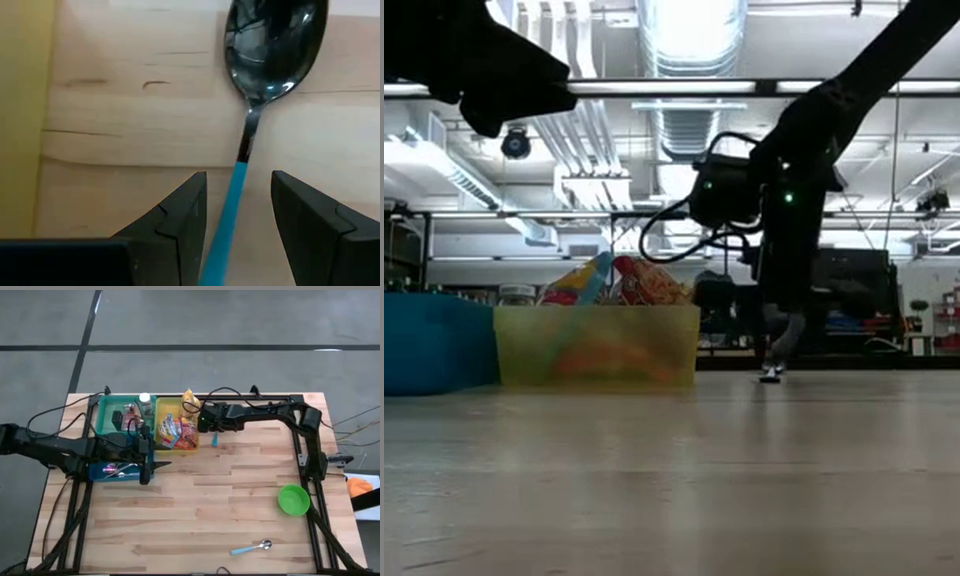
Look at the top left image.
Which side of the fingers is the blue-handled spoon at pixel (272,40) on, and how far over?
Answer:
From here, 0.5 in to the right.
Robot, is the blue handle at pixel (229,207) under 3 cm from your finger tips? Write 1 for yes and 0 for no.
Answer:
1
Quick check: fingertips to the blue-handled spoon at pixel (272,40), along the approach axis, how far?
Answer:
Around 0.8 in forward.
